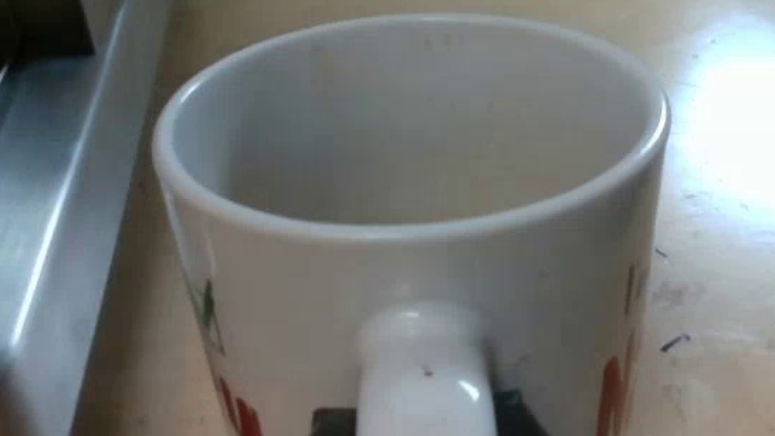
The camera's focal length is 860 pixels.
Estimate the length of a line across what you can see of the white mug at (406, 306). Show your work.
True size ~ 7.6 cm
Endpoints: (195, 306), (642, 306)
Apparent size = 642 - 195 = 447 px
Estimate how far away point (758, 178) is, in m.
0.294
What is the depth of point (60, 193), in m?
0.203
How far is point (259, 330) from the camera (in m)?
0.132
